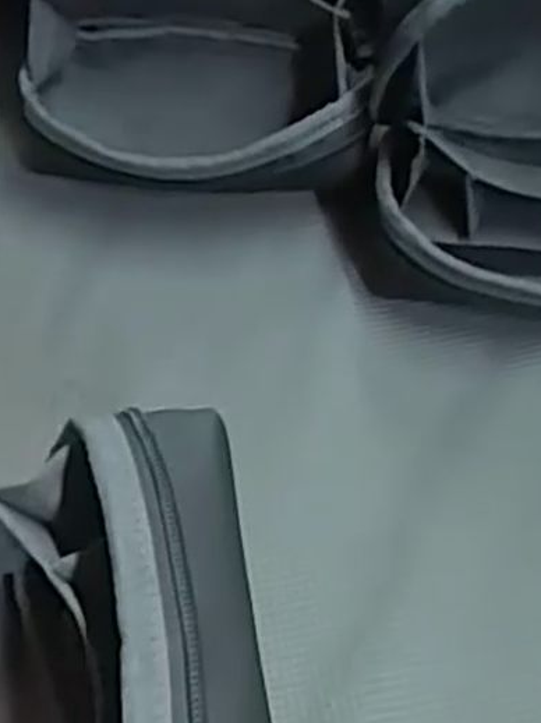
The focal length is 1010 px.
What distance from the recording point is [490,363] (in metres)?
0.414

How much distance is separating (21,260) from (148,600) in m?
0.287

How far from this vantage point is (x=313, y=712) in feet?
1.100

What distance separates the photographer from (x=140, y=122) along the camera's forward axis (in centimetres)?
50.6

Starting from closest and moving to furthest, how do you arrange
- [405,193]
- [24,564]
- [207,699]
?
[207,699], [24,564], [405,193]

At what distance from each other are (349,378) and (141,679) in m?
0.217

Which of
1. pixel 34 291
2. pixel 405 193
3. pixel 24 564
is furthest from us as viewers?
pixel 34 291

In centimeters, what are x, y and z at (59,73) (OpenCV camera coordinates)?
(-10.1, -13.9, 49.5)

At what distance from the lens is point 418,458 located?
390mm

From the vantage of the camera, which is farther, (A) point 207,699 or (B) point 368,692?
(B) point 368,692

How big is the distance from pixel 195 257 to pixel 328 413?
11.1 centimetres

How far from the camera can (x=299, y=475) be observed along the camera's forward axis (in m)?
0.390

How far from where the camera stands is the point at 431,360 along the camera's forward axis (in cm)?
41.8

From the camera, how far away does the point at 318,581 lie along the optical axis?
36.2 centimetres

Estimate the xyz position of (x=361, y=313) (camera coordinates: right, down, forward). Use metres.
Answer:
(0.040, -0.021, 0.438)

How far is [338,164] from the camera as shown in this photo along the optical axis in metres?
0.446

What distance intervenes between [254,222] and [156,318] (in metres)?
0.071

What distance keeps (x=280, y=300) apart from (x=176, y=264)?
5.7 centimetres

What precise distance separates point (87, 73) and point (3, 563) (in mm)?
284

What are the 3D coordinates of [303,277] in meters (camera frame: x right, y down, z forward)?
(0.015, -0.038, 0.452)

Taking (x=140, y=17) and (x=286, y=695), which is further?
(x=140, y=17)

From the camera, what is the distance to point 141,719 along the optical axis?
0.699 ft

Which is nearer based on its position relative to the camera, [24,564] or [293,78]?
[24,564]
